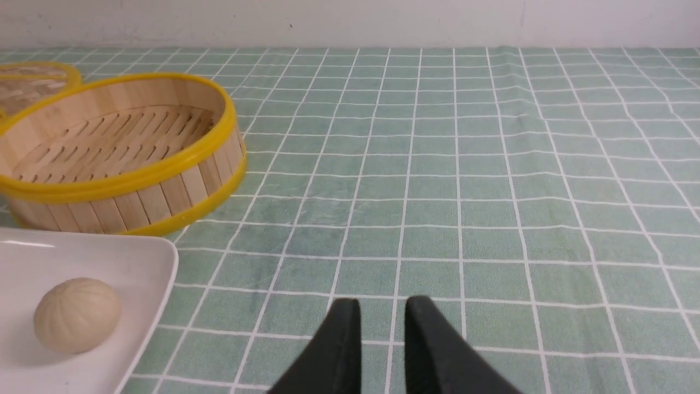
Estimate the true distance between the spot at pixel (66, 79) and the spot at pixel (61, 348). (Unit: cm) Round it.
49 centimetres

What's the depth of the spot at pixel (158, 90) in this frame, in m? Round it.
0.57 metres

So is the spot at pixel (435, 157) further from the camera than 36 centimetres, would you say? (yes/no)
yes

